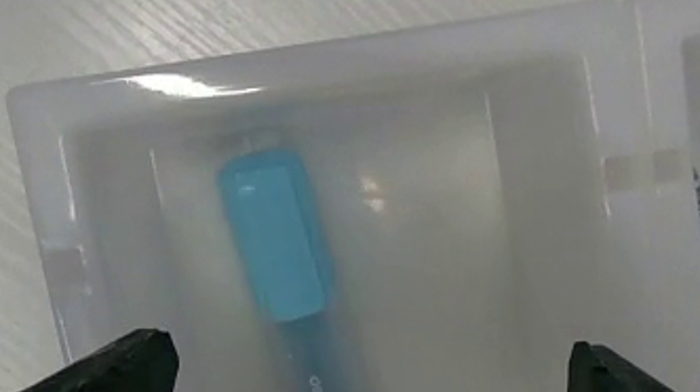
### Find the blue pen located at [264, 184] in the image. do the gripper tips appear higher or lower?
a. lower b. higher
a.

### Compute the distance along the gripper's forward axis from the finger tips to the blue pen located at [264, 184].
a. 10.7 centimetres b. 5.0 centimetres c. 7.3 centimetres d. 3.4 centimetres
c.

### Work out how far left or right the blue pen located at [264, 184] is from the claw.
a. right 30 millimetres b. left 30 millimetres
b.

